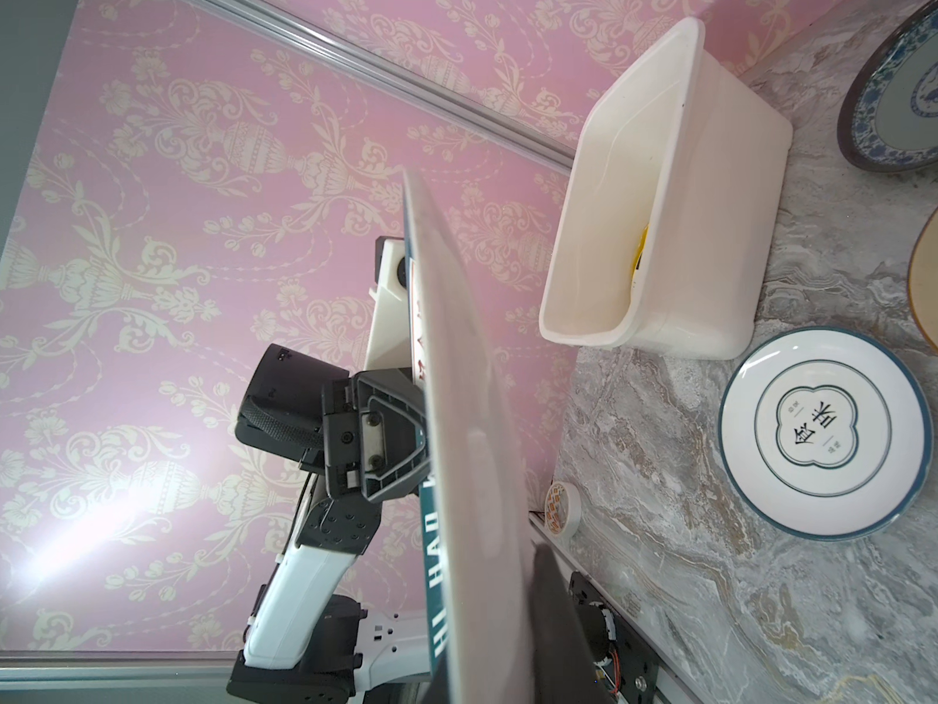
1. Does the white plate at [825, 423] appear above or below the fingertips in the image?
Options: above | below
above
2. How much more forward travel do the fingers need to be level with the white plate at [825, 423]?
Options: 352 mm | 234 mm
234 mm
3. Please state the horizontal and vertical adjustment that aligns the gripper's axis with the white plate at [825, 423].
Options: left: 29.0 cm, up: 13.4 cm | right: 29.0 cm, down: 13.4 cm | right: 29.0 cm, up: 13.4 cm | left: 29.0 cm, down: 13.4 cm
right: 29.0 cm, down: 13.4 cm
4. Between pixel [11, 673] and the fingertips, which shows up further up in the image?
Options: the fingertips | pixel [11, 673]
the fingertips
